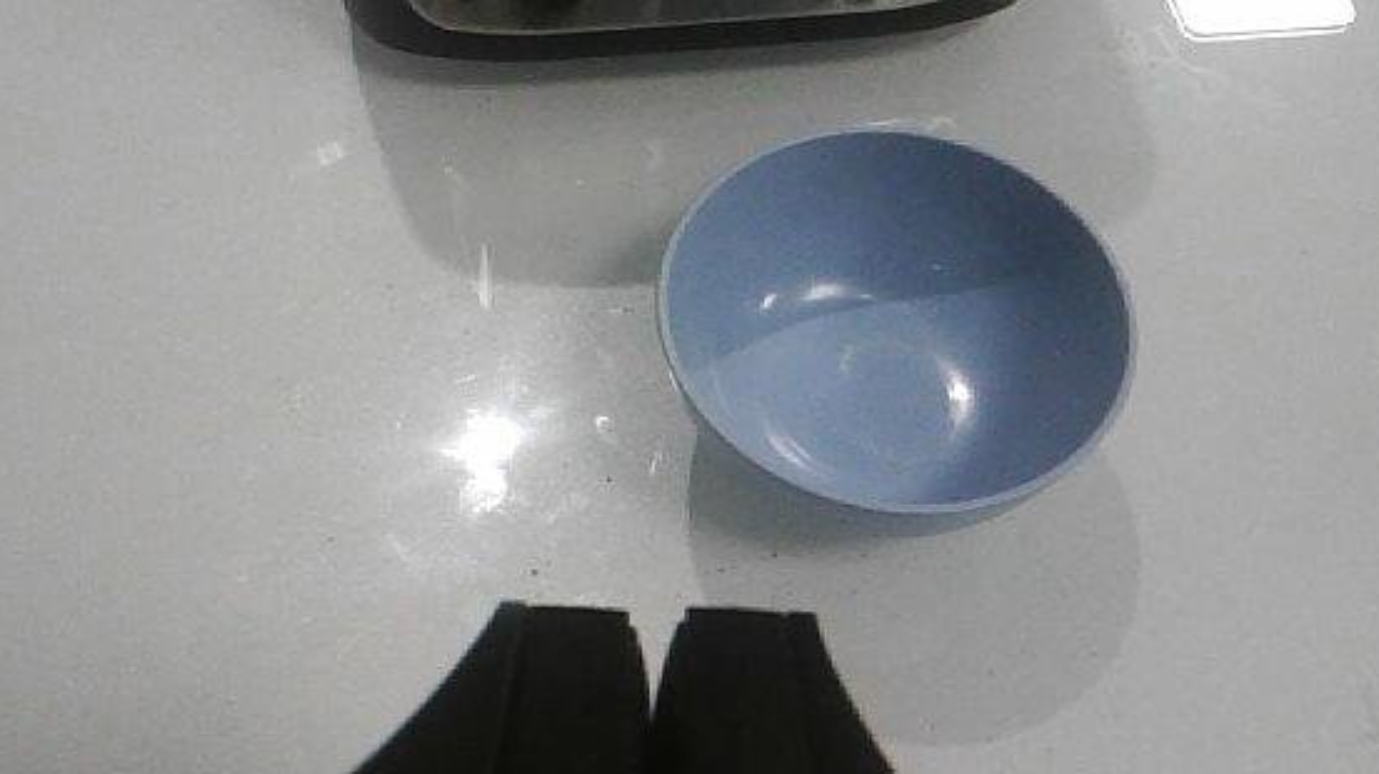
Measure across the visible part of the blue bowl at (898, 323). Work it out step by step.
Physical size ~ 13.2 cm
Edge pixels: (668, 247), (1123, 398)
Apparent size = sqrt((1123 - 668)**2 + (398 - 247)**2) = 479 px
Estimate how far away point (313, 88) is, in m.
0.47
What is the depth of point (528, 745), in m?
0.09
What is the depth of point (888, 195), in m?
0.39
